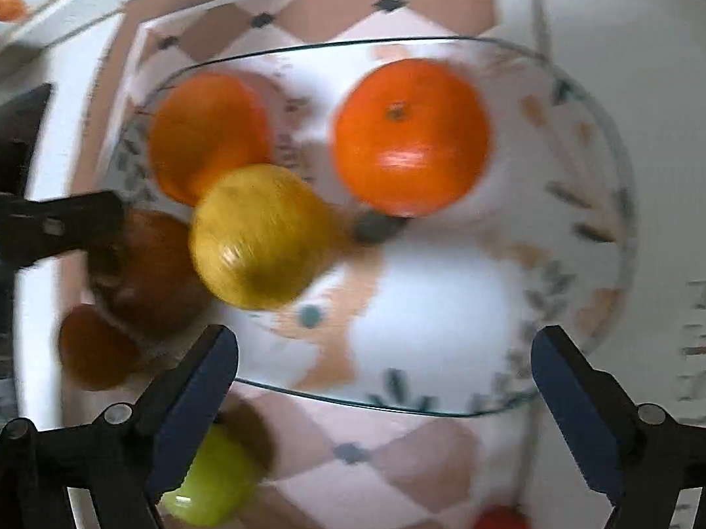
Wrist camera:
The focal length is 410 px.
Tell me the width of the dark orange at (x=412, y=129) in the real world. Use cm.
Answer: 6cm
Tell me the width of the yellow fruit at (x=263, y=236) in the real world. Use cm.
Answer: 5cm
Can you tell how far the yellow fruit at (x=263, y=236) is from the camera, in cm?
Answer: 13cm
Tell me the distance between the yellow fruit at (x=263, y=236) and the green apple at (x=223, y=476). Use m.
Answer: 0.12m
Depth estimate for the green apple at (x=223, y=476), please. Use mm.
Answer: 147mm
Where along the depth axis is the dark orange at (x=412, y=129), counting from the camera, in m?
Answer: 0.13m
